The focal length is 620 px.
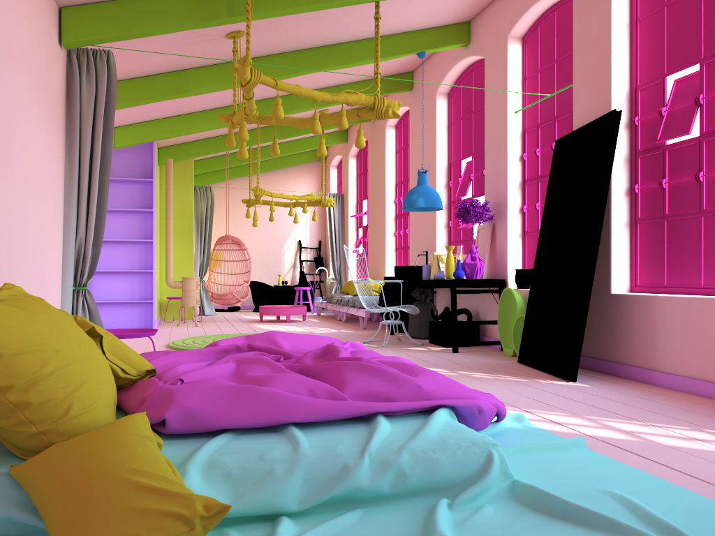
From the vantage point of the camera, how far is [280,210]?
614 inches

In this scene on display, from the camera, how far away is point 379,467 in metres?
2.30

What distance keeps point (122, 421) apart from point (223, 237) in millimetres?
9699

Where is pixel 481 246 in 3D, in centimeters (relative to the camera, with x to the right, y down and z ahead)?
(150, -34, 750)

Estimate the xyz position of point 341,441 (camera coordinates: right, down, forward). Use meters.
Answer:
(-0.06, 0.64, 2.40)

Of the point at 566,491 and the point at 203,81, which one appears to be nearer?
the point at 566,491

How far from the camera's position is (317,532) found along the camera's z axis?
201 cm

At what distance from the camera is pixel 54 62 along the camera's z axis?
4626 millimetres

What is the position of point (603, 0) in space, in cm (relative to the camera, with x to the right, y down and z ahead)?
(216, -242, 545)

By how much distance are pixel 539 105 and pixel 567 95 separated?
1.68 feet

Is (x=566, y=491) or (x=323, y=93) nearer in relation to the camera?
(x=566, y=491)

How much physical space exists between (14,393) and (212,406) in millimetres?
689

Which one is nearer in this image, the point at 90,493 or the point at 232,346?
the point at 90,493

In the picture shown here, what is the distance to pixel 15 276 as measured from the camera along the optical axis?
11.7ft

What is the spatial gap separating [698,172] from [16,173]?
468 centimetres

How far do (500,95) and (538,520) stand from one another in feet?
19.4

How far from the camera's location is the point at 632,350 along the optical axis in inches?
201

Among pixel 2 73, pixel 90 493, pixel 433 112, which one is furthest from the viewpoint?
pixel 433 112

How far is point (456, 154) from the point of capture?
29.1ft

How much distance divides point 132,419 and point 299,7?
13.9ft

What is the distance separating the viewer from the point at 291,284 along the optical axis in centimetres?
1568

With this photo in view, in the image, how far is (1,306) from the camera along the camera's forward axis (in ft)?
7.22

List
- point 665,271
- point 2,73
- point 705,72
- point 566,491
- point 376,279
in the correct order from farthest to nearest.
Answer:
point 376,279 → point 665,271 → point 705,72 → point 2,73 → point 566,491
